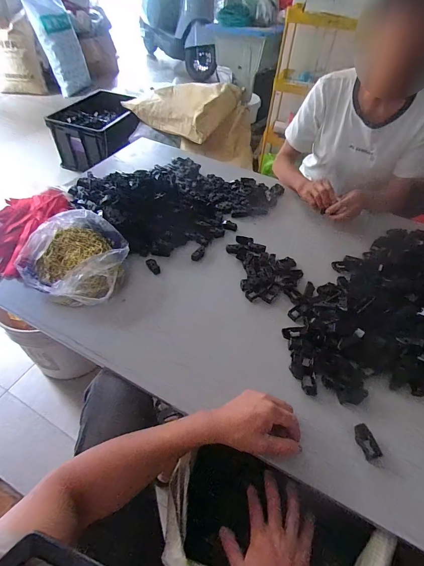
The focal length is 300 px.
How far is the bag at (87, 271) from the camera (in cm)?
64.6
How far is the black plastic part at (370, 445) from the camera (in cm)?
47.8
